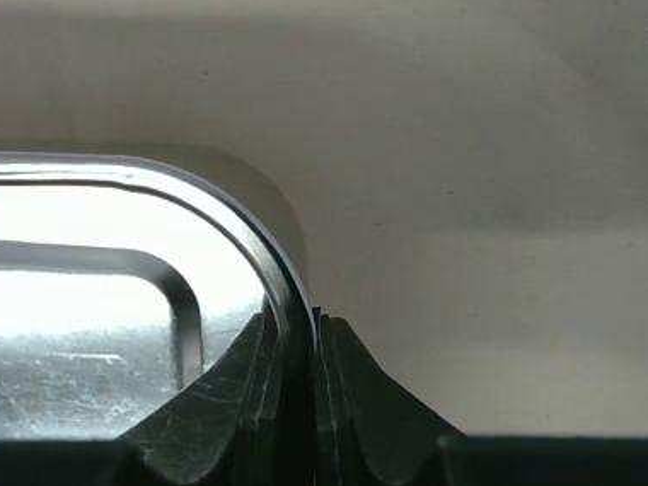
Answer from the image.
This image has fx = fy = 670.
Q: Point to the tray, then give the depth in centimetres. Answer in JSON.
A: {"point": [185, 181], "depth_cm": 13.5}
